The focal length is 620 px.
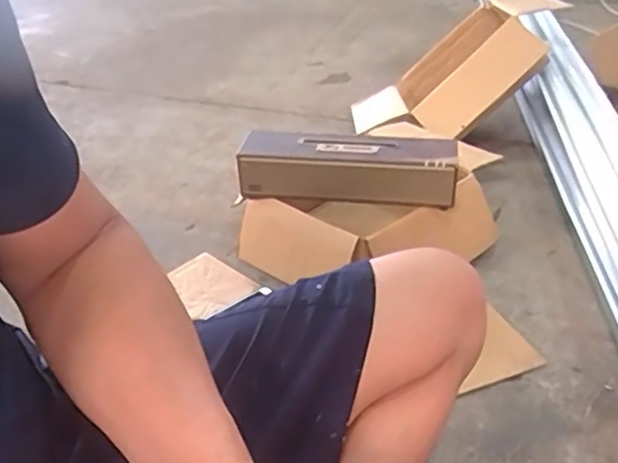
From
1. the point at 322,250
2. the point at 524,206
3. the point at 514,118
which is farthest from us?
the point at 514,118

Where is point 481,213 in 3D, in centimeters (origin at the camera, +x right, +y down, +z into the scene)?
(32.2, -3.3, 114.6)

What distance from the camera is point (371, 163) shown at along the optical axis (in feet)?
3.547

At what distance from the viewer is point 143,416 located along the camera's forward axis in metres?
0.352

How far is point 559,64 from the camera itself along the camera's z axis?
1581 millimetres

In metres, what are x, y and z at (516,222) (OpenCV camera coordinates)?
(0.434, -0.018, 1.276)

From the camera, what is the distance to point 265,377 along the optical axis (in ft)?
1.626

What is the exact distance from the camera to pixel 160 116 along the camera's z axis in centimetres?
201.1

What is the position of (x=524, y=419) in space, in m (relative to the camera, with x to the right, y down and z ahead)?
(0.301, 0.263, 0.854)

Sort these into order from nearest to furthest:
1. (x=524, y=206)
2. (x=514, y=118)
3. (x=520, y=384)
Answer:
(x=520, y=384) → (x=524, y=206) → (x=514, y=118)

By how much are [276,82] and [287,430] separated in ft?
6.049

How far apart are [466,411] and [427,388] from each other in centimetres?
39.8

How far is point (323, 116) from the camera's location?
1.848 metres

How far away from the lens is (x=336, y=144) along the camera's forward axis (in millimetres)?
1112

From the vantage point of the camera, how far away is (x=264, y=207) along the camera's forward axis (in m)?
1.155

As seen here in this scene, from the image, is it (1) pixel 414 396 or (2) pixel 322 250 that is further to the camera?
(2) pixel 322 250

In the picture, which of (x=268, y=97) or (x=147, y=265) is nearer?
(x=147, y=265)

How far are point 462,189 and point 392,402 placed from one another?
700 mm

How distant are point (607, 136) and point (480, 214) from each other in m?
0.301

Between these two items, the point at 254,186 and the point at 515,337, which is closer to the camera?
the point at 515,337

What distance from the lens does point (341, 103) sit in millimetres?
1888

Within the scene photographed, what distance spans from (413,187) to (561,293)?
32.6cm

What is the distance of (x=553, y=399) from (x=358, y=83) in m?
1.397
